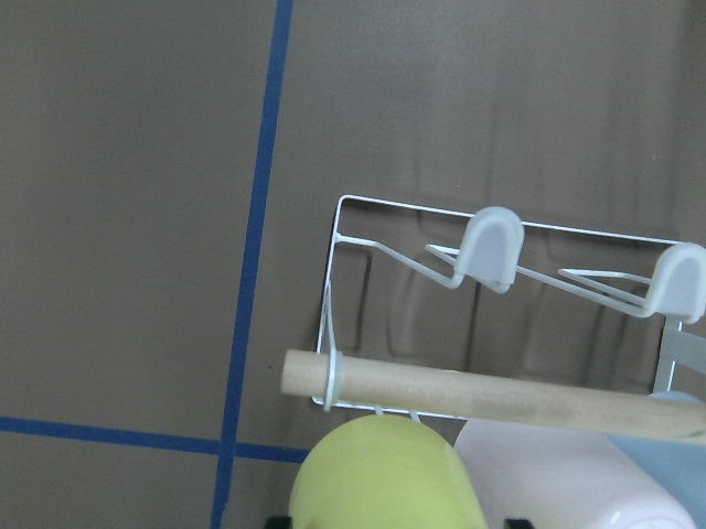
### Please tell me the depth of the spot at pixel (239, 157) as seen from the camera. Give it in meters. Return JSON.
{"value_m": 0.320}

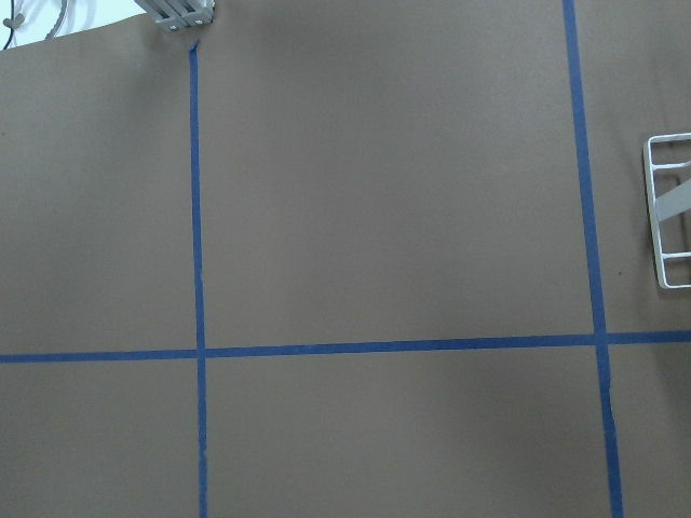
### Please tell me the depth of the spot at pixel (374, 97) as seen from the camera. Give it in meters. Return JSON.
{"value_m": 0.514}

